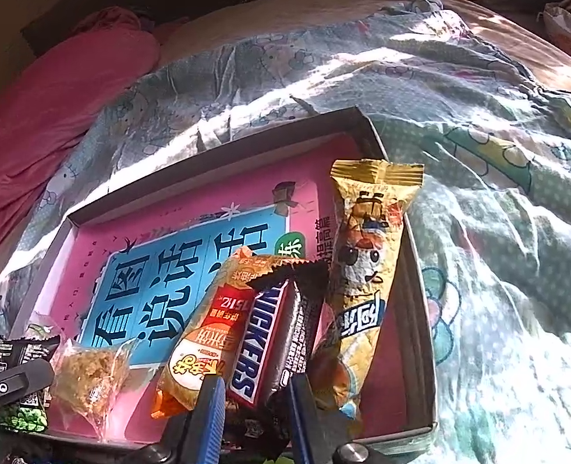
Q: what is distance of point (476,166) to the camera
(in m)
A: 0.208 meters
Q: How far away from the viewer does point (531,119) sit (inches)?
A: 9.3 inches
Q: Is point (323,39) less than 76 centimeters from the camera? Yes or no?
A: yes
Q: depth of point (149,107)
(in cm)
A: 55.1 centimeters
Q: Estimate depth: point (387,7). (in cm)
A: 52.8 centimeters
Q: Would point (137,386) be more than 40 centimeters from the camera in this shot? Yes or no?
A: no
